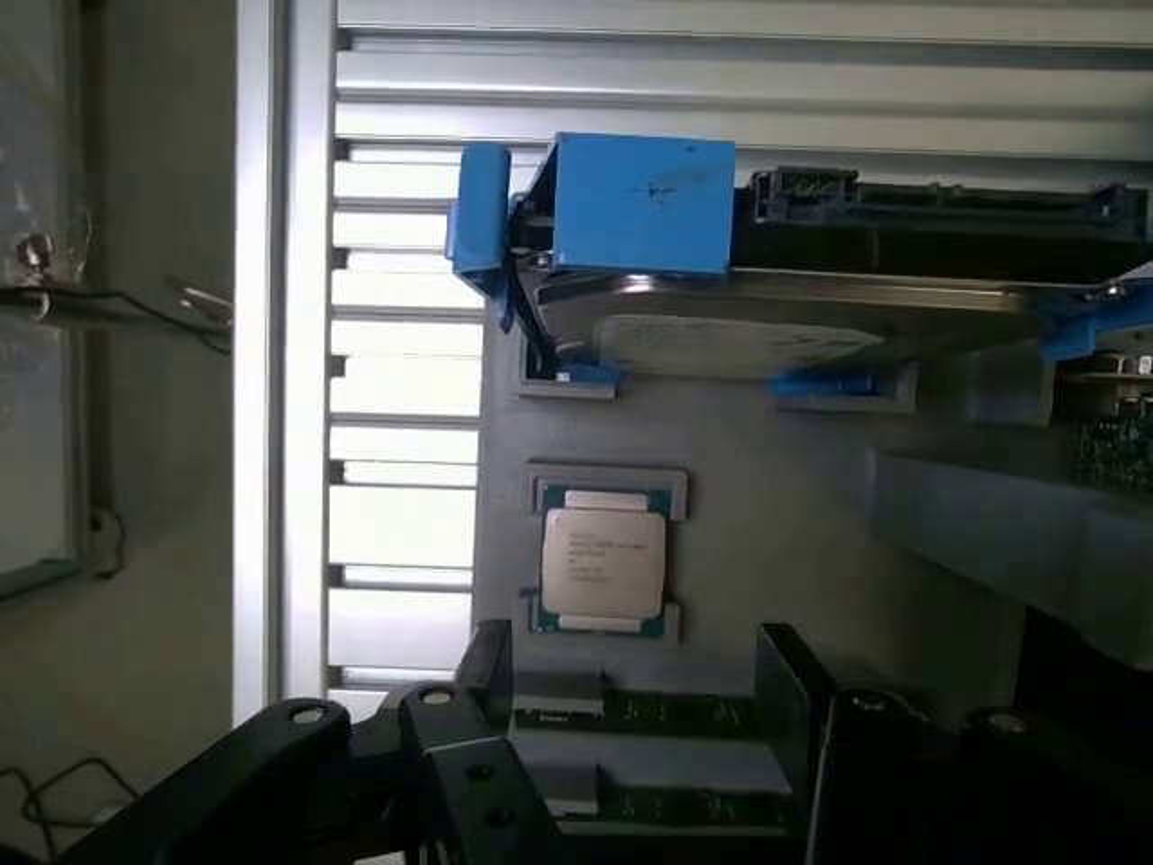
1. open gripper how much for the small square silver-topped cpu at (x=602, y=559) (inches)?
1.7
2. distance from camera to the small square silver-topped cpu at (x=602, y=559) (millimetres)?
247
